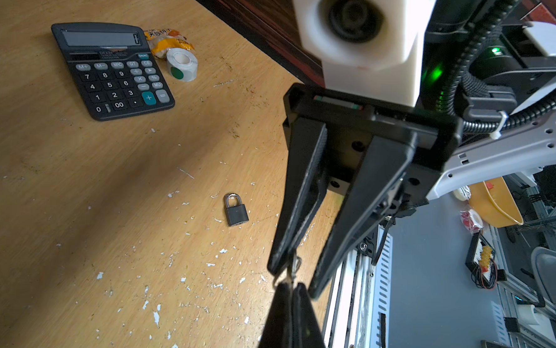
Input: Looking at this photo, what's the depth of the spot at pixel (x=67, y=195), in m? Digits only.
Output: 0.285
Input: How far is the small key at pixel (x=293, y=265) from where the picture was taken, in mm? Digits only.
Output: 105
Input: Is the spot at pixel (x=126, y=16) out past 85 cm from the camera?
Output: No.
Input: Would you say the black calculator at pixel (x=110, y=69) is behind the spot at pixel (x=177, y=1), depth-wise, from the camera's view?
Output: No.
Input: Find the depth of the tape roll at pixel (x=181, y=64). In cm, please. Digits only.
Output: 41.1
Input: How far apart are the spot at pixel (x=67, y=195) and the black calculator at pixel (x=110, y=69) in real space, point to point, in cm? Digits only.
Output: 19.5
